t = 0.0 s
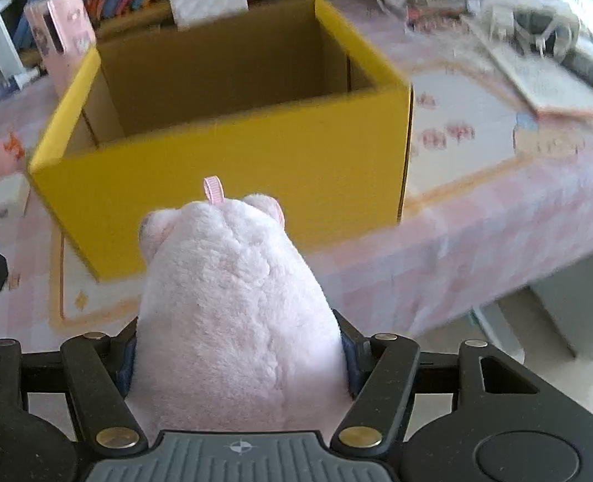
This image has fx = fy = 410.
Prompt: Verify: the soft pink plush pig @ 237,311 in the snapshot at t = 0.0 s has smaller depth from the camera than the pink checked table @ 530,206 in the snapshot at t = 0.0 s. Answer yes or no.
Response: Yes.

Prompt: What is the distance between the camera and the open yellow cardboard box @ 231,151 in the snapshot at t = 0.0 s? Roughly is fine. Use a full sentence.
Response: The depth at the open yellow cardboard box @ 231,151 in the snapshot at t = 0.0 s is 23 centimetres.

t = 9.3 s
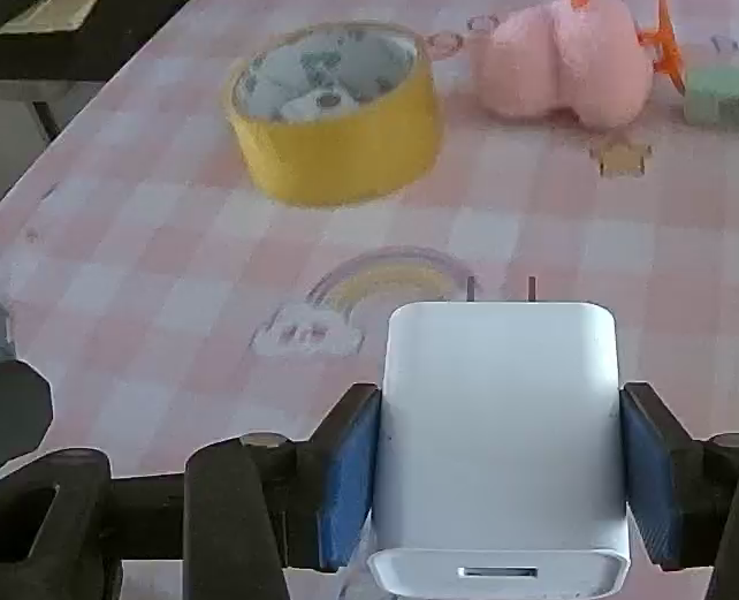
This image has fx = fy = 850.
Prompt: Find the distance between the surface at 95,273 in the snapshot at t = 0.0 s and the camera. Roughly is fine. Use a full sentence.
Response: The surface at 95,273 in the snapshot at t = 0.0 s appears at a camera distance of 29 centimetres.

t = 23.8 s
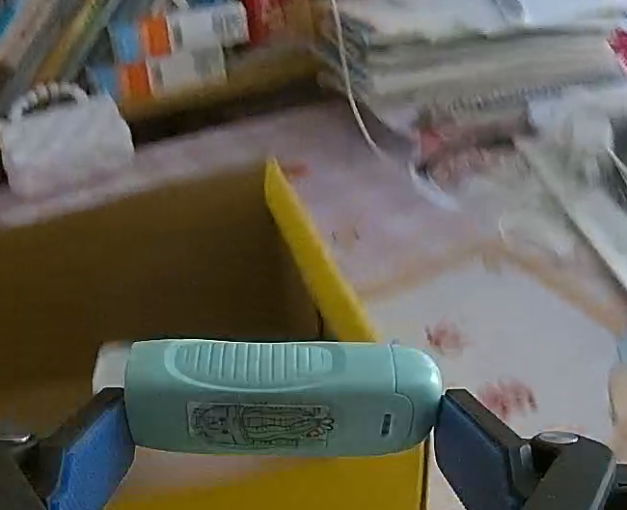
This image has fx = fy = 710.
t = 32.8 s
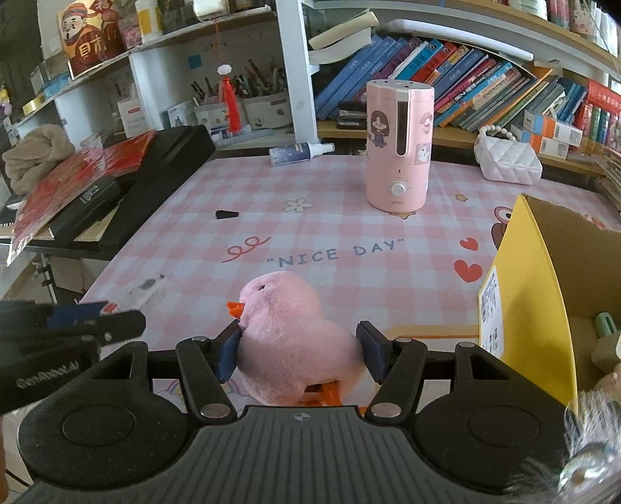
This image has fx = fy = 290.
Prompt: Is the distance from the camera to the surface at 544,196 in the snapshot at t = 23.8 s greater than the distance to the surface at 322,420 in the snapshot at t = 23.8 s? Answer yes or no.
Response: Yes.

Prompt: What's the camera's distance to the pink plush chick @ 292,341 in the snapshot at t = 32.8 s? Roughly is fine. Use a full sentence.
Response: The range from the camera to the pink plush chick @ 292,341 in the snapshot at t = 32.8 s is 11 centimetres.

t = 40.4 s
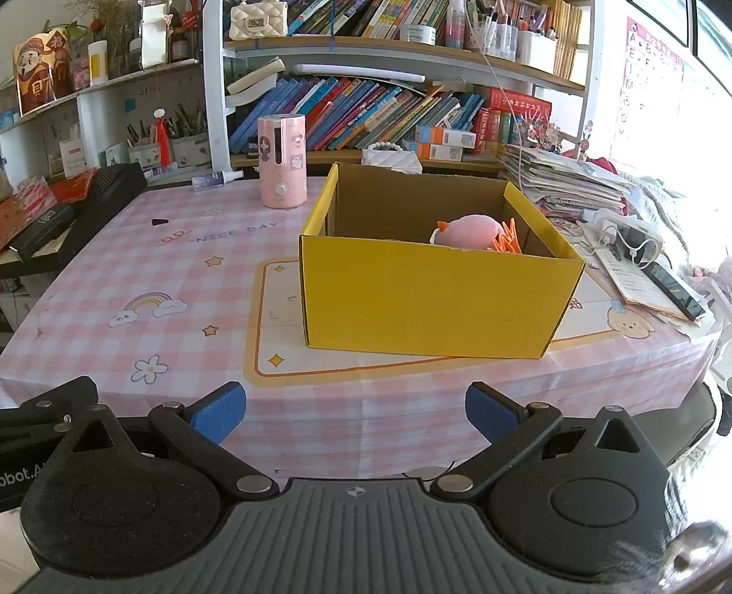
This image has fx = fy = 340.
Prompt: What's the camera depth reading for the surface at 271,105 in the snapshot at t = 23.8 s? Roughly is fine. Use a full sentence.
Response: The surface at 271,105 in the snapshot at t = 23.8 s is at a depth of 82 centimetres.

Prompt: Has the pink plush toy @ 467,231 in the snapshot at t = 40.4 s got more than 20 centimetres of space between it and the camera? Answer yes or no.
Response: Yes.

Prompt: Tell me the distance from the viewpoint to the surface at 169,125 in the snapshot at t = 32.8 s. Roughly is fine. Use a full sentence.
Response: In camera coordinates, the surface at 169,125 in the snapshot at t = 32.8 s has a depth of 67 centimetres.

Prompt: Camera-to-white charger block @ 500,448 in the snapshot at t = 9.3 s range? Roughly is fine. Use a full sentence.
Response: The depth of the white charger block @ 500,448 in the snapshot at t = 9.3 s is 12 centimetres.

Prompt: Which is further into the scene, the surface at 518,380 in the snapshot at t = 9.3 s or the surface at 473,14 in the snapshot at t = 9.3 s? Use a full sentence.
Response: Given the surface at 518,380 in the snapshot at t = 9.3 s and the surface at 473,14 in the snapshot at t = 9.3 s, the farther one from the lens is the surface at 473,14 in the snapshot at t = 9.3 s.

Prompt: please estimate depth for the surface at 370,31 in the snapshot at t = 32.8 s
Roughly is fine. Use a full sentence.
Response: The depth of the surface at 370,31 in the snapshot at t = 32.8 s is 39 centimetres.

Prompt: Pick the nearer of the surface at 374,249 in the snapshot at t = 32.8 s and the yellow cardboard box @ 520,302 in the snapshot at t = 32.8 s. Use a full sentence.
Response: Between the surface at 374,249 in the snapshot at t = 32.8 s and the yellow cardboard box @ 520,302 in the snapshot at t = 32.8 s, the one that comes first in depth is the yellow cardboard box @ 520,302 in the snapshot at t = 32.8 s.

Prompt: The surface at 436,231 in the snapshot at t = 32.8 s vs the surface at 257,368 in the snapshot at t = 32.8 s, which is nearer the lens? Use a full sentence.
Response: Of the surface at 257,368 in the snapshot at t = 32.8 s and the surface at 436,231 in the snapshot at t = 32.8 s, the one nearer the lens is the surface at 257,368 in the snapshot at t = 32.8 s.

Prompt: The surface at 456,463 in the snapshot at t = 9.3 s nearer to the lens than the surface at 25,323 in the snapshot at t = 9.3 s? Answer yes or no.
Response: Yes.

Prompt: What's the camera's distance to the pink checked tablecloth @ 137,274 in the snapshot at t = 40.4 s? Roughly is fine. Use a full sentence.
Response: From the lens, the pink checked tablecloth @ 137,274 in the snapshot at t = 40.4 s is about 41 centimetres away.

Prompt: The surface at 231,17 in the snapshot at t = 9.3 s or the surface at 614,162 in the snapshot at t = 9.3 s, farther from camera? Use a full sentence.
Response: Between the surface at 231,17 in the snapshot at t = 9.3 s and the surface at 614,162 in the snapshot at t = 9.3 s, the greater distance from the camera belongs to the surface at 231,17 in the snapshot at t = 9.3 s.

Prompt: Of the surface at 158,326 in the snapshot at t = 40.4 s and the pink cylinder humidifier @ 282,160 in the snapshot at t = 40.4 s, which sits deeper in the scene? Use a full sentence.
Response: Comparing how far the surface at 158,326 in the snapshot at t = 40.4 s and the pink cylinder humidifier @ 282,160 in the snapshot at t = 40.4 s are from the camera, the farther is the pink cylinder humidifier @ 282,160 in the snapshot at t = 40.4 s.

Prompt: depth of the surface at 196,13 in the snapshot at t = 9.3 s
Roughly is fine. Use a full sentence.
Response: By my estimate, the surface at 196,13 in the snapshot at t = 9.3 s is 52 centimetres from the camera.

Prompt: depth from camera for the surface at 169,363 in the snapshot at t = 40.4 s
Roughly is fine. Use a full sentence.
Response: The surface at 169,363 in the snapshot at t = 40.4 s lies at roughly 30 centimetres from the camera.

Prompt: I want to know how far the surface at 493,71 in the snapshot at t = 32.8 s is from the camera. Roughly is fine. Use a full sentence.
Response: The distance between the lens and the surface at 493,71 in the snapshot at t = 32.8 s is 39 centimetres.

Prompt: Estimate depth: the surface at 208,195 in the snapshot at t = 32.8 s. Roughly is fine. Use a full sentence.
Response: The depth at the surface at 208,195 in the snapshot at t = 32.8 s is 46 centimetres.

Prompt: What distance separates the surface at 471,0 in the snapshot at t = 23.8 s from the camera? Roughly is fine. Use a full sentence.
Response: Measured from the camera, the surface at 471,0 in the snapshot at t = 23.8 s is 67 centimetres away.

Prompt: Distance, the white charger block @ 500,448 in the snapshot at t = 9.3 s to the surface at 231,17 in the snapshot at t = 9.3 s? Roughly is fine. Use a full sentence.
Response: Taking depth into account, the white charger block @ 500,448 in the snapshot at t = 9.3 s and the surface at 231,17 in the snapshot at t = 9.3 s are 44 centimetres apart.

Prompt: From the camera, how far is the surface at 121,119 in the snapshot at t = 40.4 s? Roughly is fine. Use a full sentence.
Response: In camera coordinates, the surface at 121,119 in the snapshot at t = 40.4 s has a depth of 78 centimetres.

